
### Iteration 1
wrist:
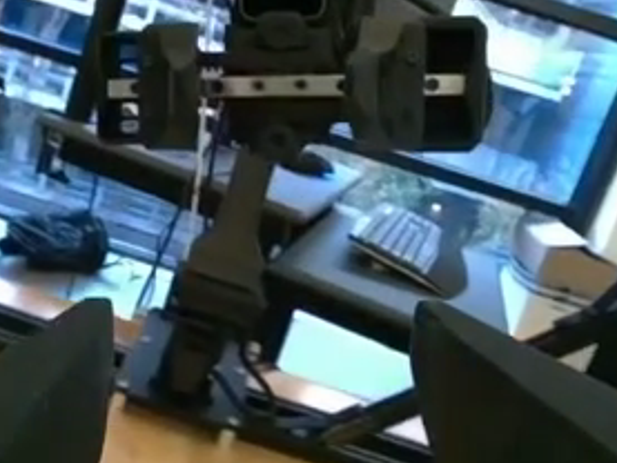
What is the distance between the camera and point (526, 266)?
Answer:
roughly 143.6 inches

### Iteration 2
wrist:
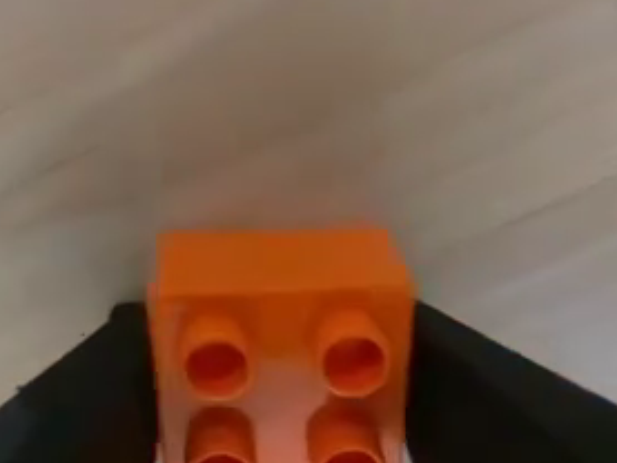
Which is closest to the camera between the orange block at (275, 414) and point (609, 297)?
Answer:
the orange block at (275, 414)

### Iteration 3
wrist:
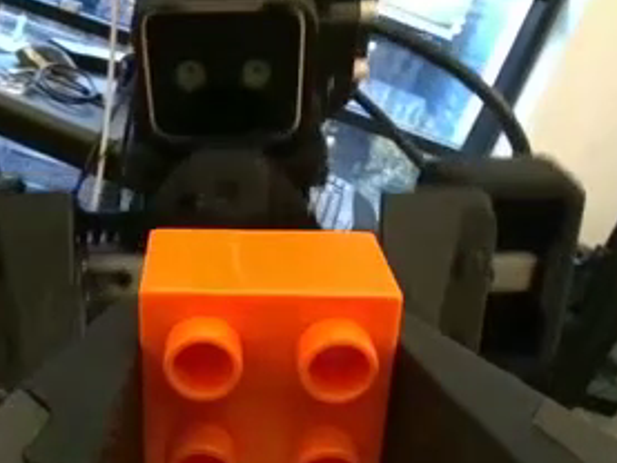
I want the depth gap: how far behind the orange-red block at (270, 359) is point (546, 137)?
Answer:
roughly 129.8 inches

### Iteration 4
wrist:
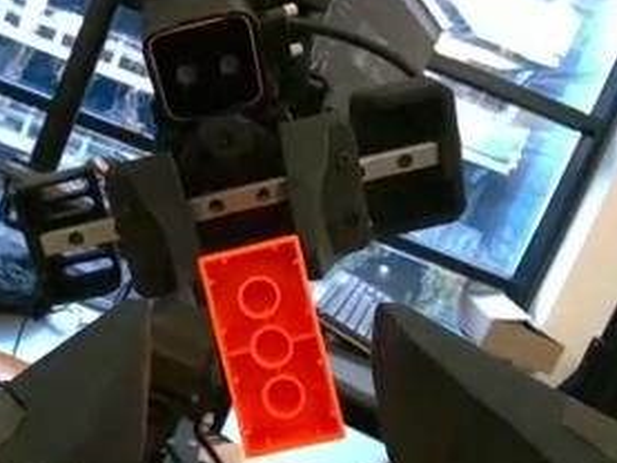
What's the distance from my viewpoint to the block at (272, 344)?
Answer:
roughly 9.8 inches
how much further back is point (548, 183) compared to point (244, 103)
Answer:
roughly 137.7 inches
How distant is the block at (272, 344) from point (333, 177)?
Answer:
roughly 3.2 inches
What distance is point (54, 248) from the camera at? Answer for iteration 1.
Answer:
roughly 117.0 inches
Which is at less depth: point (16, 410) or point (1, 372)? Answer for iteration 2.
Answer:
point (16, 410)
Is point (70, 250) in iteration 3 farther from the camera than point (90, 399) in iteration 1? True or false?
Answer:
true
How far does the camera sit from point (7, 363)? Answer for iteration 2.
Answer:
roughly 4.2 inches
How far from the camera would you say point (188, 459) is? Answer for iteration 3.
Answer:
roughly 3.6 inches
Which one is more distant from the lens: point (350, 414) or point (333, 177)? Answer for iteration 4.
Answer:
point (350, 414)
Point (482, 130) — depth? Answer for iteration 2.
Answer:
roughly 4.2 inches
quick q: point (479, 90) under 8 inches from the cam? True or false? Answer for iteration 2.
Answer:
true
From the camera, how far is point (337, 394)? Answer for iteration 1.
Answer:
roughly 33.1 inches
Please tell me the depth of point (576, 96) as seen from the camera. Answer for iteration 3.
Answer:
roughly 131.4 inches
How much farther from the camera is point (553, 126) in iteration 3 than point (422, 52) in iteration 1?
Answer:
119.2 inches
